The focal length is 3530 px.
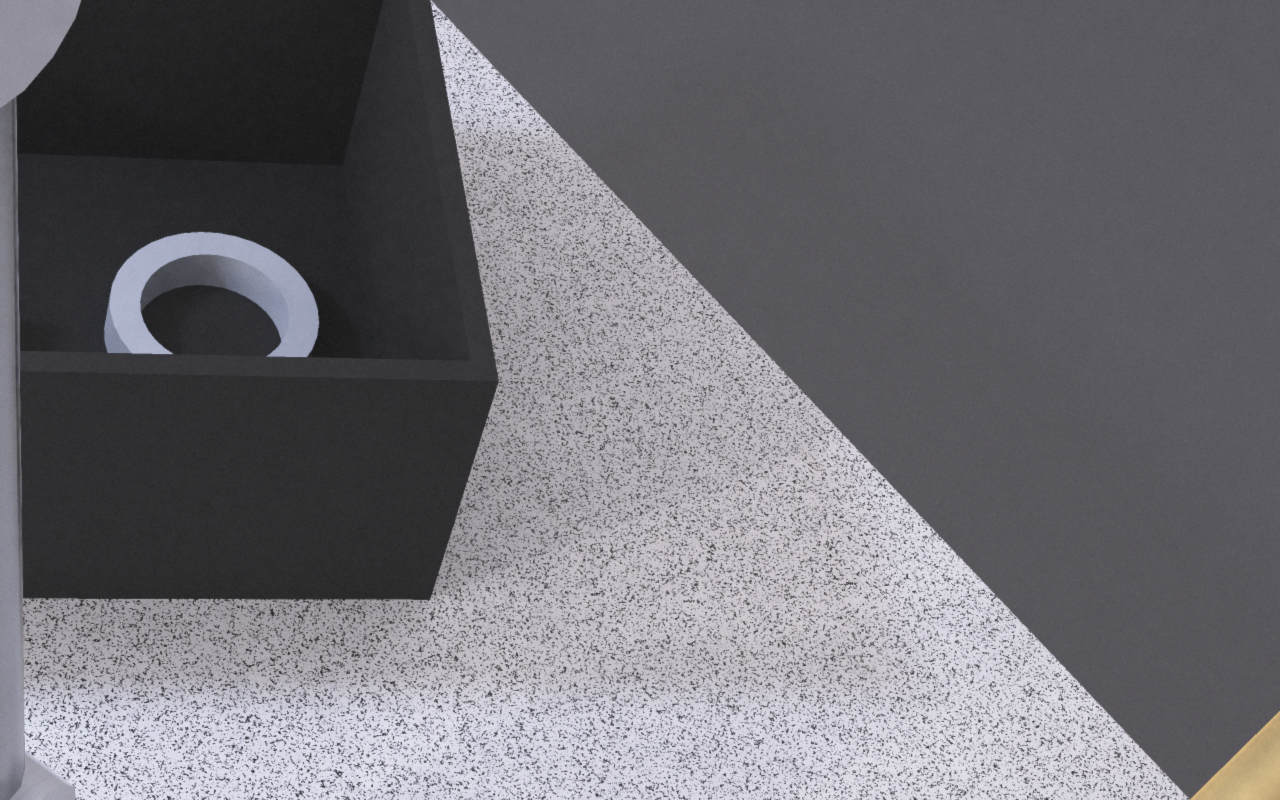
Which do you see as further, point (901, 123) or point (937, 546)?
point (901, 123)

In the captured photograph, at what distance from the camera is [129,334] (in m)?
1.77

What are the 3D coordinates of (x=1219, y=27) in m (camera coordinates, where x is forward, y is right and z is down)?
(3.236, 0.531, -0.342)

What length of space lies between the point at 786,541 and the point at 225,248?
327mm

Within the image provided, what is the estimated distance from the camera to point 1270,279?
119.54 inches

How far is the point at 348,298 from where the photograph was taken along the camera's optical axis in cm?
185.2

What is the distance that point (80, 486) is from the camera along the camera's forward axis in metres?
1.63

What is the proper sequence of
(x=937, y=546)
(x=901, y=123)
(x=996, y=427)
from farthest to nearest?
(x=901, y=123) → (x=996, y=427) → (x=937, y=546)

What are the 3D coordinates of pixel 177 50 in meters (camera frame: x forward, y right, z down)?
(1.824, -0.239, -0.181)

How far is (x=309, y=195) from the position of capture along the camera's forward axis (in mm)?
1893

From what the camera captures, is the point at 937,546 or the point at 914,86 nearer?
the point at 937,546

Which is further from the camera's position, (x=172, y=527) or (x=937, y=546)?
(x=937, y=546)

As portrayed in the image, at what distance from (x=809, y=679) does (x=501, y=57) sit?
4.313 feet

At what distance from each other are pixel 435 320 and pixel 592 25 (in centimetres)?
138.3

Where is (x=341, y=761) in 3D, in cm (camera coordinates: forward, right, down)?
(166.9, -14.1, 17.1)

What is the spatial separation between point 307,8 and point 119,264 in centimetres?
16.5

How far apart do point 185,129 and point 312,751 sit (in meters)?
0.38

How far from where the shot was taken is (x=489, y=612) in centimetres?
174.6

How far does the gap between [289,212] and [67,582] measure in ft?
0.94

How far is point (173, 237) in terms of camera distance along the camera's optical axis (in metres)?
1.82

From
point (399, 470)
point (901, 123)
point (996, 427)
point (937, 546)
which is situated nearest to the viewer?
point (399, 470)

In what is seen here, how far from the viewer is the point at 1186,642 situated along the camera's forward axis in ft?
9.03

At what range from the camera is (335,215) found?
1.89m
